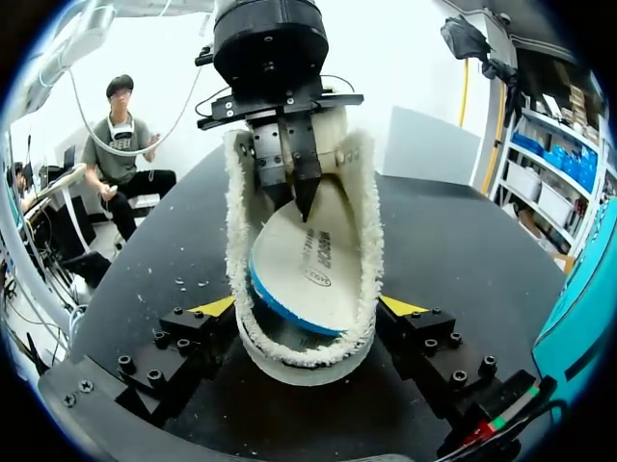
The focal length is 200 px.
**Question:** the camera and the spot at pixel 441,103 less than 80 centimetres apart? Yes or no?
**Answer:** no

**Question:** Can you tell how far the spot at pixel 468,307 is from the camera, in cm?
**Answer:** around 12.1 centimetres

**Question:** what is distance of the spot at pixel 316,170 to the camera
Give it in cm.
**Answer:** around 14.4 centimetres

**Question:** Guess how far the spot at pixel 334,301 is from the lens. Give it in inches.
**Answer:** around 3.4 inches

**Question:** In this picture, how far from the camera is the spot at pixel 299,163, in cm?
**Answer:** around 14.3 centimetres

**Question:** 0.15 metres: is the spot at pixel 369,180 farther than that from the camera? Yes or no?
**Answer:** no

